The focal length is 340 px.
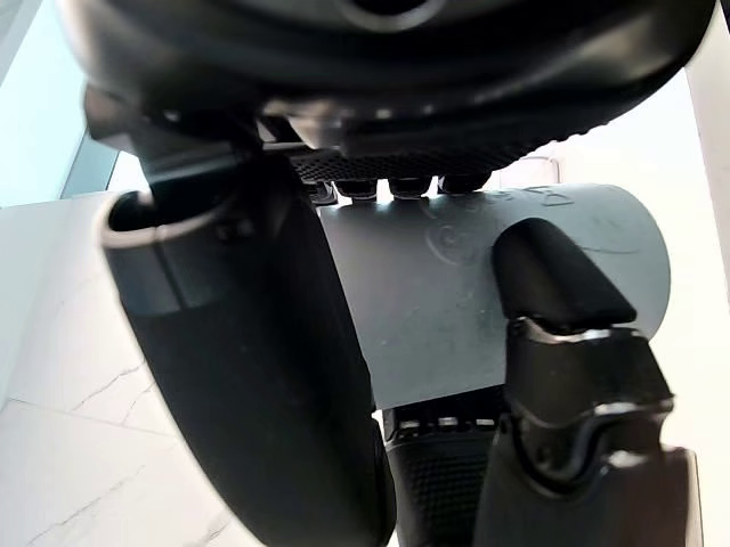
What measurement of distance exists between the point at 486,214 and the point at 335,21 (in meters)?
0.076

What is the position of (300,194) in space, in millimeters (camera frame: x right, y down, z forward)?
(-13, -16, 64)

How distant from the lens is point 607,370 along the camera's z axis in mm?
61

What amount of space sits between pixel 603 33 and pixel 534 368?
0.055 m

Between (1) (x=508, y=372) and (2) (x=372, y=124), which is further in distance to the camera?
(1) (x=508, y=372)

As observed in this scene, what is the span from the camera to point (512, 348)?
0.077 meters

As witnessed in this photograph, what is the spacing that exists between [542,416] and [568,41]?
0.192 ft

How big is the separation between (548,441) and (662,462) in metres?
0.017

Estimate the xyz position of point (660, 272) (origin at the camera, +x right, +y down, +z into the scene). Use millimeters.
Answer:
(91, -2, 110)

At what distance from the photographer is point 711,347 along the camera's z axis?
254 millimetres

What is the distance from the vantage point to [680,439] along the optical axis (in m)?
0.286

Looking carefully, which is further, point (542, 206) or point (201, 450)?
point (542, 206)

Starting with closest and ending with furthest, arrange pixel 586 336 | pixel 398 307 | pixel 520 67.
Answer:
pixel 520 67
pixel 586 336
pixel 398 307

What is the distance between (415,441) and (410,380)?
0.166ft

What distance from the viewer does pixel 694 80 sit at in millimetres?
298

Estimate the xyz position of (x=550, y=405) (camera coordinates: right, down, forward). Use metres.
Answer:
(0.032, 0.023, 0.063)

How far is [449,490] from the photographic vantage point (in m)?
0.117

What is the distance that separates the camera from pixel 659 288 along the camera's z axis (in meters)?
0.108

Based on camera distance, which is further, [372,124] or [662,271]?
[662,271]

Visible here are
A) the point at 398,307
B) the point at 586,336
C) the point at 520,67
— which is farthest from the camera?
the point at 398,307

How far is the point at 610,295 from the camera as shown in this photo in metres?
0.072

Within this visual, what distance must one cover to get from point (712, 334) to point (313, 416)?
326 mm

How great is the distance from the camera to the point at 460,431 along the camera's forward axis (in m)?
0.129
